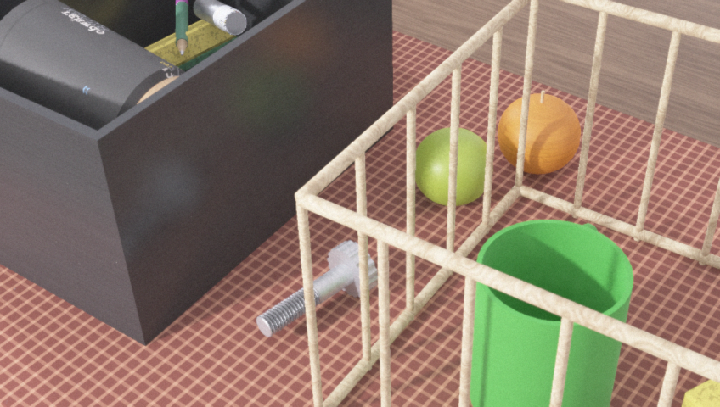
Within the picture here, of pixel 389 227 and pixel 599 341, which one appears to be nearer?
pixel 389 227

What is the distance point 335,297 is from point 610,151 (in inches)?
10.87

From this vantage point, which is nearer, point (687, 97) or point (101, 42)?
point (101, 42)

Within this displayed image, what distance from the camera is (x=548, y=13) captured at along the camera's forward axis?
107.04 inches

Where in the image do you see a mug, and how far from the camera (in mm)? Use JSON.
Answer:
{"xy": [532, 342], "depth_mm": 558}

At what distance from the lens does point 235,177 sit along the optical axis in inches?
27.67

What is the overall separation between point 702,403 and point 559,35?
2126 mm

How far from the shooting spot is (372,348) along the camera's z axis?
66.6cm

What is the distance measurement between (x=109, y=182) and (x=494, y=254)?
9.08 inches

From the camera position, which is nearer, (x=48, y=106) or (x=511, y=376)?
(x=511, y=376)

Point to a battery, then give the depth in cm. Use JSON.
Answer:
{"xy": [221, 16], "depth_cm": 76.2}

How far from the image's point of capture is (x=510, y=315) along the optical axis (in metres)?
0.555

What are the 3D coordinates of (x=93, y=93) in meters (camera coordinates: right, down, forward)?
(-0.170, -0.070, 0.652)

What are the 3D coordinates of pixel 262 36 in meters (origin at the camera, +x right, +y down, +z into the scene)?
(-0.064, -0.110, 0.672)

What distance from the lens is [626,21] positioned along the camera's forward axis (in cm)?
267.2

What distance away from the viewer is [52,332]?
2.287 feet

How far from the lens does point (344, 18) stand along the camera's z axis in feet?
2.448

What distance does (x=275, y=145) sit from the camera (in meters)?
0.730

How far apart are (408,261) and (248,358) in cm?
12.4
